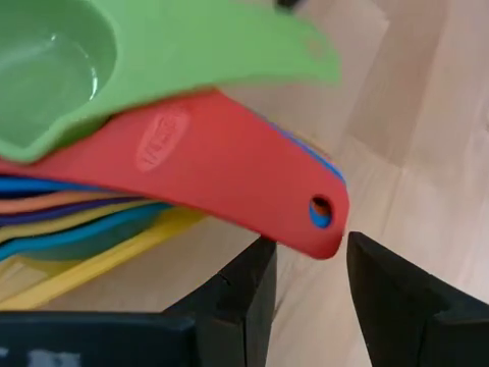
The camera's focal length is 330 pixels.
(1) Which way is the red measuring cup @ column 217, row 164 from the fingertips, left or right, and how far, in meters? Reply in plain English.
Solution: Laterally, the red measuring cup @ column 217, row 164 lies away from the gripper tips by 0.027m left.
